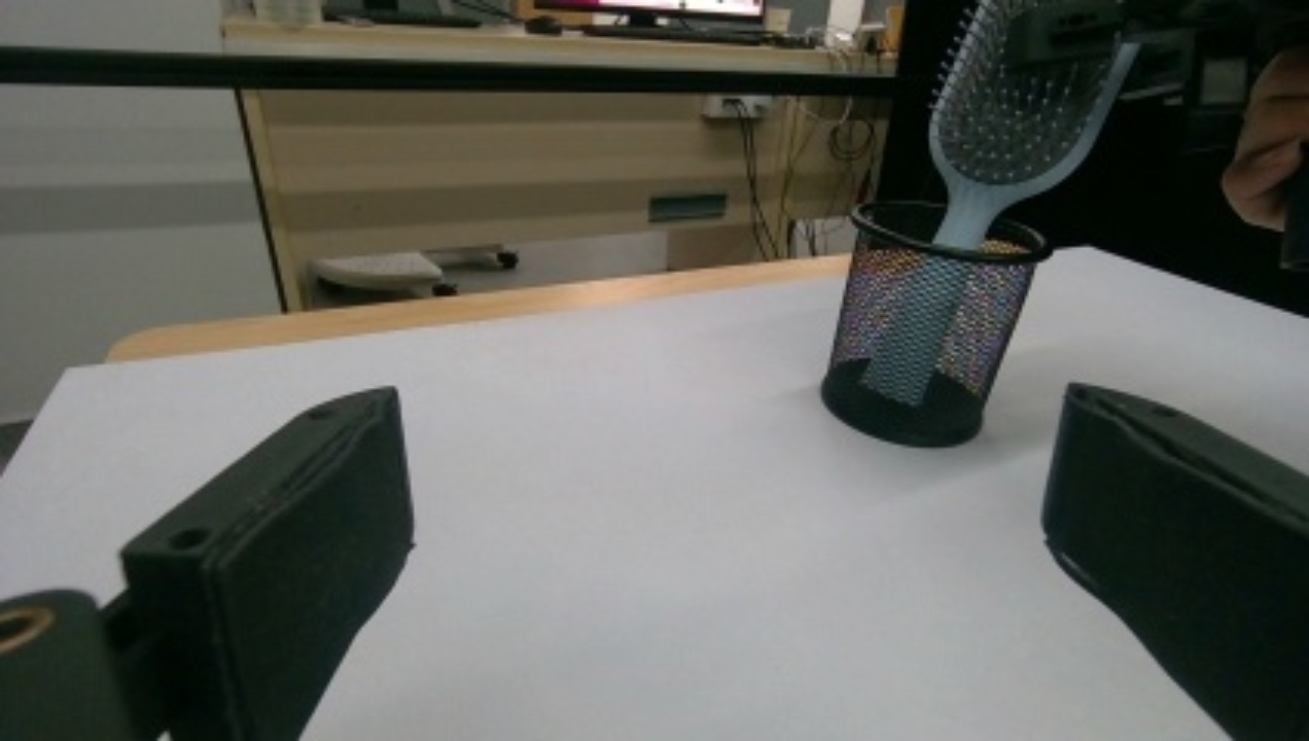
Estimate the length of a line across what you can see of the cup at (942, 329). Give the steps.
Actual size ~ 7.5 cm
Edge pixels: (845, 307), (1007, 344)
Size in the image = sqrt((1007 - 845)**2 + (344 - 307)**2) = 166 px
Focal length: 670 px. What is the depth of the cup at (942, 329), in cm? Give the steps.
Distance from the camera = focal length * actual size / size in the image = 670 * 7.5 / 166 = 30.3 cm
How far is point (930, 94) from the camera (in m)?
1.376
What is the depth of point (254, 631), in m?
0.061
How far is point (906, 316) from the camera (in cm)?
30.1
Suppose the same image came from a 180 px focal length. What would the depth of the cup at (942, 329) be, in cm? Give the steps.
Distance from the camera = focal length * actual size / size in the image = 180 * 7.5 / 166 = 8.1 cm
